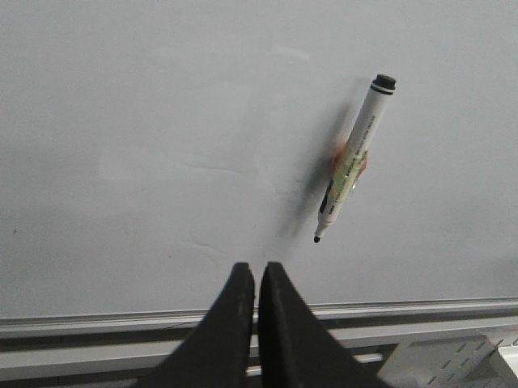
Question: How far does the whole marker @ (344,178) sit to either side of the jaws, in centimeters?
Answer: It's 6.1cm right.

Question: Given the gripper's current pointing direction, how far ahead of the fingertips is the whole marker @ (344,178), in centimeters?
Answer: The whole marker @ (344,178): 16.0cm.

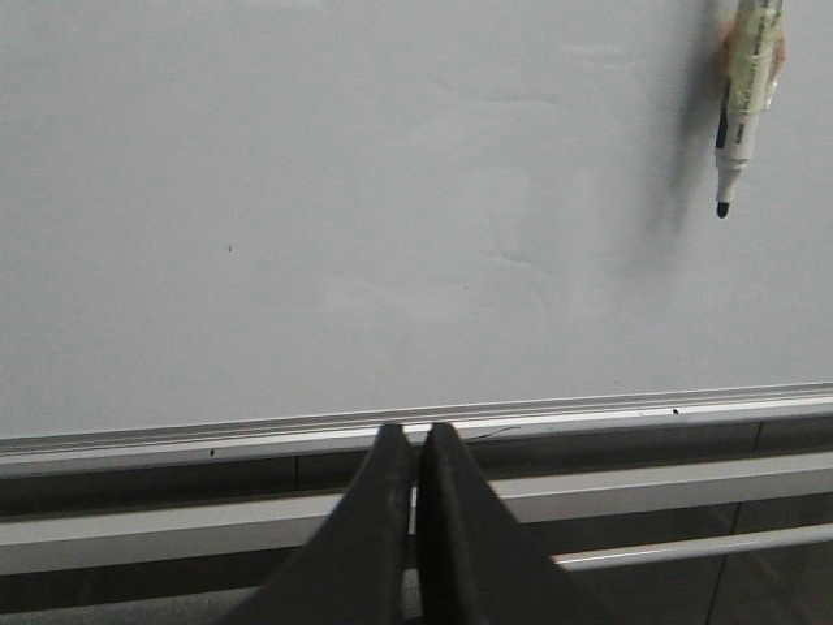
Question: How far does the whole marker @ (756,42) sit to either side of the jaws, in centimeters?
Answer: It's 13.4cm right.

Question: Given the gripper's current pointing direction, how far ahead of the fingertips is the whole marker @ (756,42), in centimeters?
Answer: The whole marker @ (756,42): 16.9cm.

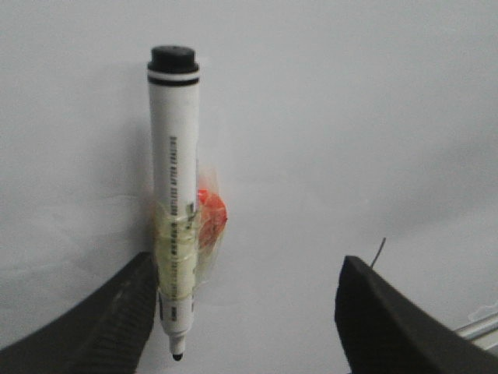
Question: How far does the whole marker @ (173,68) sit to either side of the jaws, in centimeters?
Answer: It's 2.2cm left.

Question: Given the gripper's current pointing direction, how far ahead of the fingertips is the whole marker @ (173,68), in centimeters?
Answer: The whole marker @ (173,68): 2.2cm.

